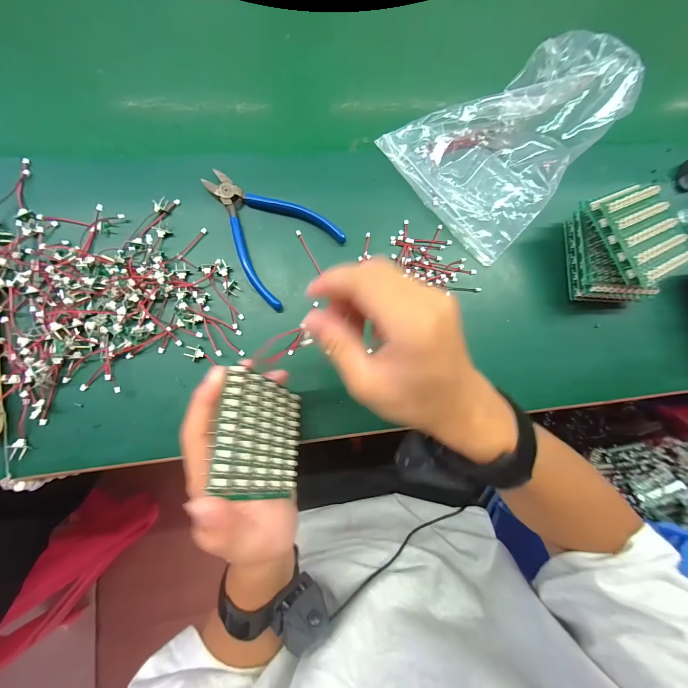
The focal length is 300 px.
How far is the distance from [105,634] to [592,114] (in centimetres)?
153.6

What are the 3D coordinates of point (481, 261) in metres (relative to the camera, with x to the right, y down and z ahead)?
(0.148, -0.088, 0.321)

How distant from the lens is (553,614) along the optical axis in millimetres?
240

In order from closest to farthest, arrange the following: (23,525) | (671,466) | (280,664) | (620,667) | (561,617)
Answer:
1. (620,667)
2. (561,617)
3. (280,664)
4. (23,525)
5. (671,466)

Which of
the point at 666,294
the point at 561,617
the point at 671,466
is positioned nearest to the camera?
the point at 561,617

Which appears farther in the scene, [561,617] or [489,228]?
[489,228]

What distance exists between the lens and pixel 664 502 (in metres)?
0.58

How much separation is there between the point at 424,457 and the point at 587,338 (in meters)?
0.26

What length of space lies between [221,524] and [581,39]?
50.6 cm

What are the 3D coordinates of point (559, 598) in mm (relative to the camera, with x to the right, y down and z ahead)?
(172, 203, 238)

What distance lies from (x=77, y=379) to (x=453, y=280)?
0.37m

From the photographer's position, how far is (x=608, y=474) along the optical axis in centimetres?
66.3

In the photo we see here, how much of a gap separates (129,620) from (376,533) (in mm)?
1054

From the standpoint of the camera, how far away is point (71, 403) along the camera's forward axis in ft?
0.87

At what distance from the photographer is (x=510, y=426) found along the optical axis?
196 millimetres

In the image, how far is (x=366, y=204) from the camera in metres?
0.35

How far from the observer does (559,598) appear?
23.9 centimetres

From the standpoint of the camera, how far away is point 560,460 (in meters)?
0.24

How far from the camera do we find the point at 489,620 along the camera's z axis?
291 mm

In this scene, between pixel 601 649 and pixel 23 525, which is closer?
pixel 601 649

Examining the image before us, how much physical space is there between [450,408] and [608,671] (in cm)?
20.4

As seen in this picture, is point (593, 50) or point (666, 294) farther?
point (666, 294)

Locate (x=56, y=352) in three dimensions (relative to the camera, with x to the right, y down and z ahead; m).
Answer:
(-0.248, 0.008, 0.257)
